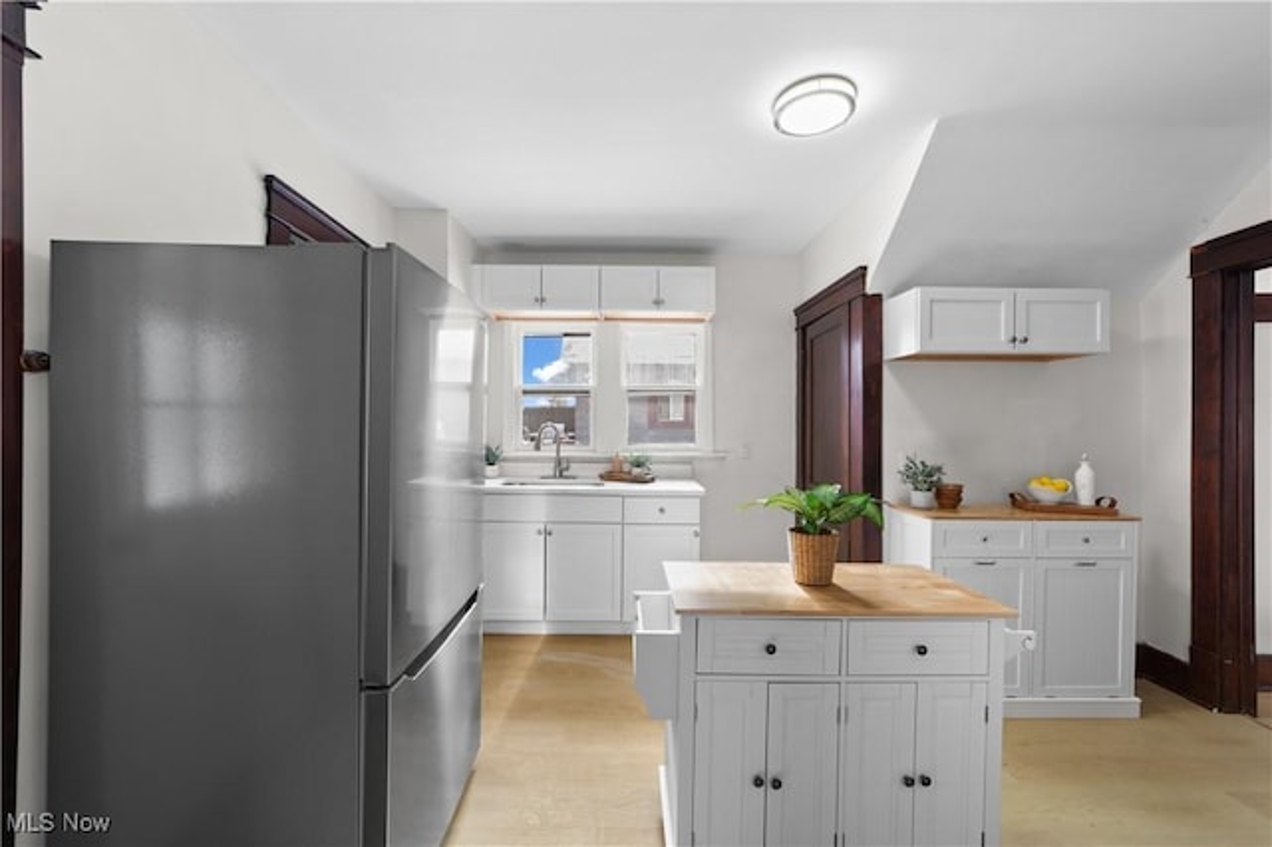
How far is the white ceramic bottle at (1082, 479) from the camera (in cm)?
323.0
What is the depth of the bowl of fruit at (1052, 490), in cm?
323.2
